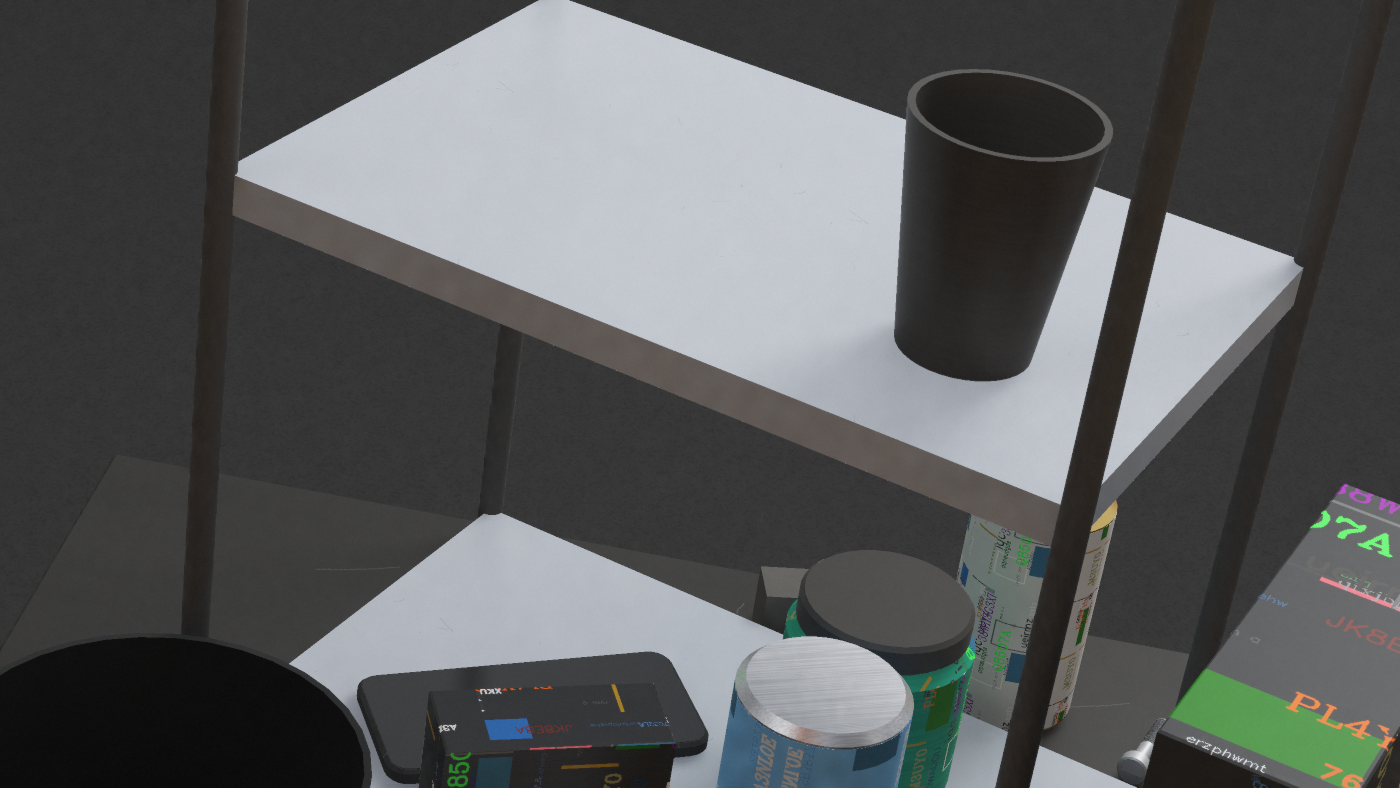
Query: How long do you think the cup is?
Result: About 0.11 meters
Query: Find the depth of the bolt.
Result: About 1.40 meters
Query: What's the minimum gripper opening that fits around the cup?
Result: About 0.06 meters
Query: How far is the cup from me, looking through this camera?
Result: About 1.07 meters
